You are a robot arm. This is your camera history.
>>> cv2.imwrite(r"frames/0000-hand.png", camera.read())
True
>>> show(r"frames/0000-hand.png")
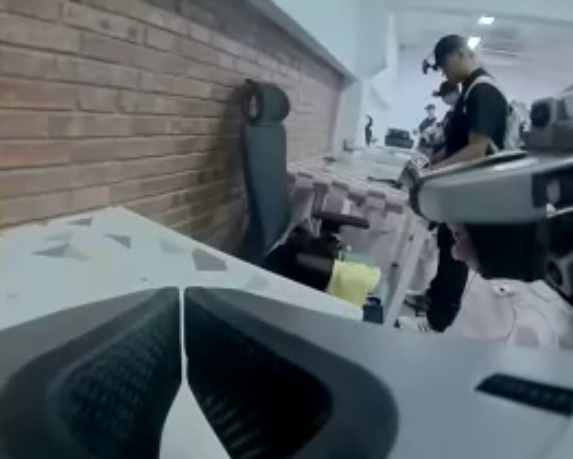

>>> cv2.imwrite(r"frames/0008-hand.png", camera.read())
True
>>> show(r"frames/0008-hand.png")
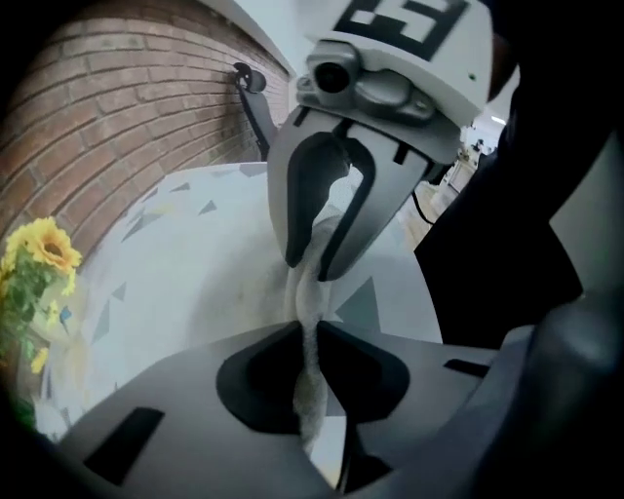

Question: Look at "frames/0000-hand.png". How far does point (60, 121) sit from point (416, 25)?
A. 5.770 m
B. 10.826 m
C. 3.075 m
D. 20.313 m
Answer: A

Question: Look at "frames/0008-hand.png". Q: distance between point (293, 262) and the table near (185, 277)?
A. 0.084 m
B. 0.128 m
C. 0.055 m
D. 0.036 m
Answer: B

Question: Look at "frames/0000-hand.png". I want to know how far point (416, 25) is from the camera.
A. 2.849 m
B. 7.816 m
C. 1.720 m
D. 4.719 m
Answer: D

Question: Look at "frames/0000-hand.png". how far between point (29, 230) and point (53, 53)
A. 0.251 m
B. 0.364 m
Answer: B

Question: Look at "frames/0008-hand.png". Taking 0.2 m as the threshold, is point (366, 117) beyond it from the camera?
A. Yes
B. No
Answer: B

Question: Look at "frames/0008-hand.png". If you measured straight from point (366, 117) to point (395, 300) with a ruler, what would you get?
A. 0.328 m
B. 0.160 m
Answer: B

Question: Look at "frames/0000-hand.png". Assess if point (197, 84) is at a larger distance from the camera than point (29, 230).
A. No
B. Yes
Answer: B

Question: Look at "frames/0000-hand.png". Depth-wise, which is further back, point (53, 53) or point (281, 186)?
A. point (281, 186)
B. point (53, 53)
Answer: A

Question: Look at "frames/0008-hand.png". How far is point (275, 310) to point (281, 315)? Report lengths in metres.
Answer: 0.007 m.

